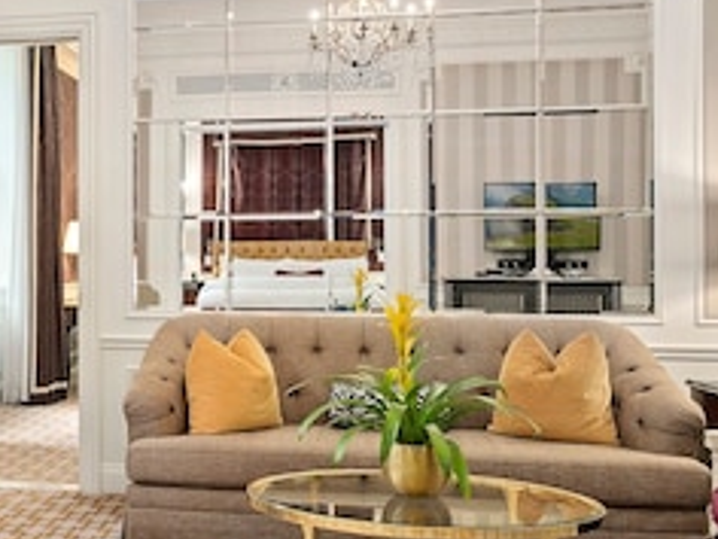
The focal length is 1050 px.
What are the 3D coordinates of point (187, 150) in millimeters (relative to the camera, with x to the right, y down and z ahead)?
(-883, -607, 5295)

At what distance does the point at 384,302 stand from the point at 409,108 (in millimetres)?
955

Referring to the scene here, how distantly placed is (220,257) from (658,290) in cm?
204

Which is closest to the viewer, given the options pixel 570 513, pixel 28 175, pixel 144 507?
pixel 570 513

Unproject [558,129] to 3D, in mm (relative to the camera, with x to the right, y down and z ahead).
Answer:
(895, -660, 5234)

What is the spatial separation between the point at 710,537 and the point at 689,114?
2.01m

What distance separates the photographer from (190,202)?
532 centimetres

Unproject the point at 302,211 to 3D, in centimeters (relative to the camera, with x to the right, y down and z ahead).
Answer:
(-30, -29, 526)

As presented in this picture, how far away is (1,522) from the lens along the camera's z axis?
4572 mm

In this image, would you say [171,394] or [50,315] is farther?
[50,315]

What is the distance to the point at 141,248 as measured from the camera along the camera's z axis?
17.4 ft

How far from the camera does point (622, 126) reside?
5220 millimetres

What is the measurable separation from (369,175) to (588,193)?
3.31ft

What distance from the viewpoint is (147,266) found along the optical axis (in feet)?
17.4

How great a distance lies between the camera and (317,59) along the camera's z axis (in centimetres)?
530

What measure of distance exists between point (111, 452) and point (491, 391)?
1.93 m

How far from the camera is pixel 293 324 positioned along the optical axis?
496 centimetres

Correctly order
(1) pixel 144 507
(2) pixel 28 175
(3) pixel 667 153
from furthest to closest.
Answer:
(2) pixel 28 175
(3) pixel 667 153
(1) pixel 144 507

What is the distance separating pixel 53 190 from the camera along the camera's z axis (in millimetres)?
8368

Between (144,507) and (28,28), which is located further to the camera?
(28,28)

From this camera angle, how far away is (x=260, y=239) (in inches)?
208

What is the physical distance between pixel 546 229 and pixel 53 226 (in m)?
4.55

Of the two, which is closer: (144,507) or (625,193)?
(144,507)
